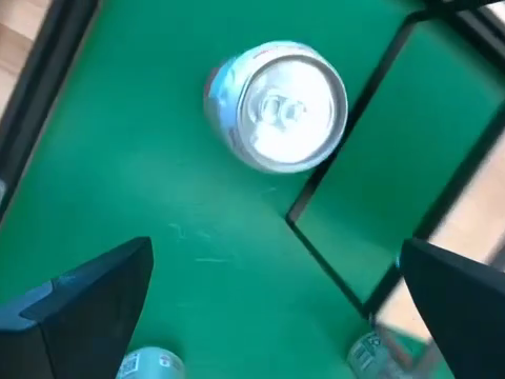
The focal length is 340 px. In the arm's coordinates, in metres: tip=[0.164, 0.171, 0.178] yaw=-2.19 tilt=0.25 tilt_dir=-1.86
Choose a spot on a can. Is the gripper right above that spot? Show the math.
Can: at (276, 94)
Spot straight below the gripper: (208, 158)
Error right in the picture ≈ 0.017 m
Error up in the picture ≈ 0.049 m
Picture right, in the arm's axes = (cos(yaw), sin(yaw)) = (cos(-2.19), sin(-2.19)) = (-0.580, -0.814)
Picture up, in the arm's axes = (-sin(yaw), cos(yaw)) = (0.814, -0.580)
Move = error right × picture right + error up × picture up = 0.017 × (-0.580, -0.814) + 0.049 × (0.814, -0.580) = (0.030, -0.042) m
Target = tip + move = (0.164, 0.171) + (0.030, -0.042) = (0.194, 0.129) m
Length of the move = √(0.030² + (-0.042)²) = 0.052 m
Lined up (within 0.02 m)? 0.052 ≥ 0.02, so no
